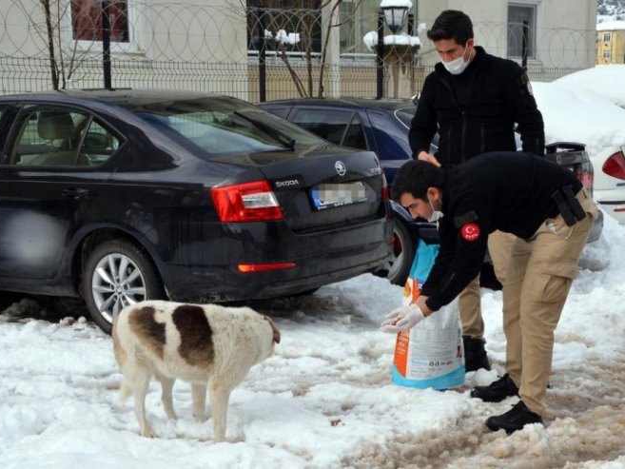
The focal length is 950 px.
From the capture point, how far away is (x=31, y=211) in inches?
252

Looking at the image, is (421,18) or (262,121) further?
(421,18)

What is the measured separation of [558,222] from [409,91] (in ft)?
38.2

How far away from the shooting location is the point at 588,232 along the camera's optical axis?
15.1ft

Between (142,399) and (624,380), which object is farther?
(624,380)

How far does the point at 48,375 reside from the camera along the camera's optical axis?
551 cm

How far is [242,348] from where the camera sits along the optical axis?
14.5 feet

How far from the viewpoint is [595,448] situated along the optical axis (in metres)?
4.51

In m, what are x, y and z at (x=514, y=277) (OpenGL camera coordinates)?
(1.05, -0.22, -4.92)

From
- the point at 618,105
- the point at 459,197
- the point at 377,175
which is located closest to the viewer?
the point at 459,197

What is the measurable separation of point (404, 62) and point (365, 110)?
26.5 ft

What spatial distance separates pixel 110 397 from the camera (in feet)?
16.9

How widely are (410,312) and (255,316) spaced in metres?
0.75

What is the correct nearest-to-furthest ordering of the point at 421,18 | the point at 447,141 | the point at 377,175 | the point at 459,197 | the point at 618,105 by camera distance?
the point at 459,197, the point at 447,141, the point at 377,175, the point at 618,105, the point at 421,18

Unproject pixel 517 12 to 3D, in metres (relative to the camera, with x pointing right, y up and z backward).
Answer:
(4.85, 5.23, -22.37)

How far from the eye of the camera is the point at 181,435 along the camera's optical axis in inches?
182

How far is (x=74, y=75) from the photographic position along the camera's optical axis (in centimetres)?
1350

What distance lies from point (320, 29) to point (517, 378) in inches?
528

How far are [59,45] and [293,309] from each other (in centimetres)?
681

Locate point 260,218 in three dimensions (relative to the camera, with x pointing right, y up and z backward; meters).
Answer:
(-0.32, 0.10, -5.77)

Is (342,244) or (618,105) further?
(618,105)

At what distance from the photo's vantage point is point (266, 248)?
5.79 m

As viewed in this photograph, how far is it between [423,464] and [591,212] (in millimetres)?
1464
